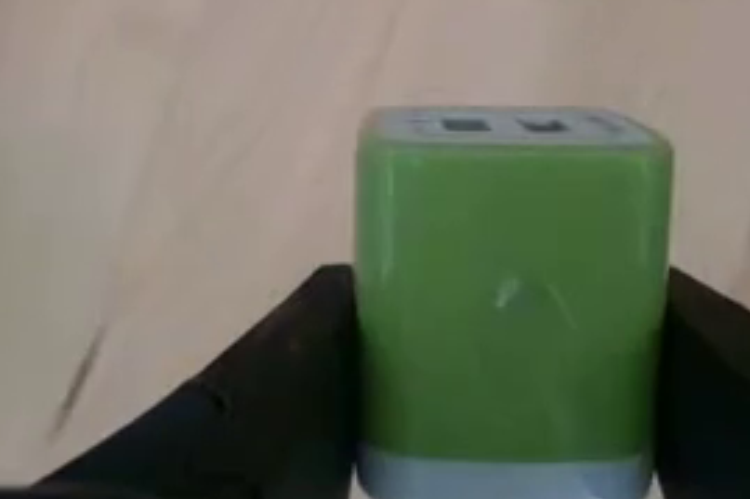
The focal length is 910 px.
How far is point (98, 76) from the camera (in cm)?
21.9
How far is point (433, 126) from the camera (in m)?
0.096
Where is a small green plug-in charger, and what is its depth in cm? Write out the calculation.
Pixel: (506, 308)
Edge pixels: (363, 358), (656, 358)
Size in the image = 656 - 363 = 293 px
Real size ≈ 2.9 cm
Depth = focal length · real size / size in the image = 910 · 2.9 / 293 = 9.0 cm
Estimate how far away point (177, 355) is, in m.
0.211
